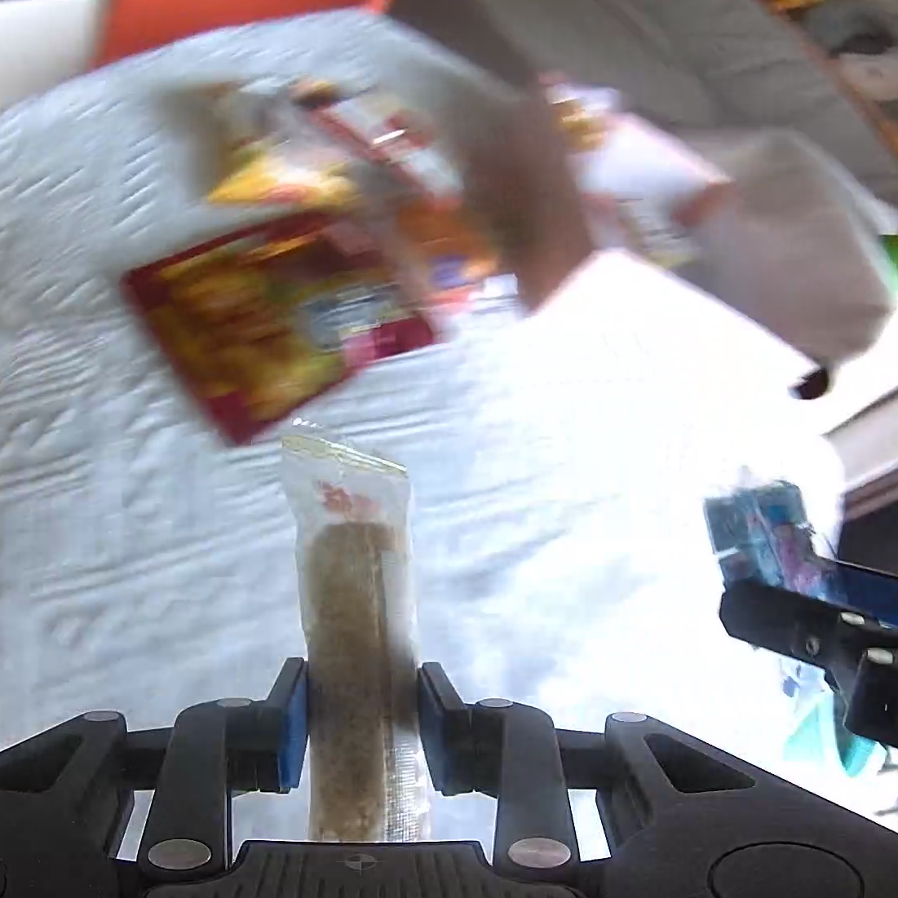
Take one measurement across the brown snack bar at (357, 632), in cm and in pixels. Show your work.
True size ≈ 2.4 cm
Edge pixels: (304, 636), (413, 629)
Apparent size = √((413 - 304)² + (636 - 629)²) = 109 px
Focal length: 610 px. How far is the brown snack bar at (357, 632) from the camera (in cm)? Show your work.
Depth = focal length · true size / apparent size = 610 · 2.4 / 109 = 13.4 cm
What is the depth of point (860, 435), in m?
0.701
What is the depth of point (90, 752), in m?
0.080
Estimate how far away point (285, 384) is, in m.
0.255
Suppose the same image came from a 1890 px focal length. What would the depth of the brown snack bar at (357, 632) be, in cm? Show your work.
Depth = focal length · true size / apparent size = 1890 · 2.4 / 109 = 41.6 cm
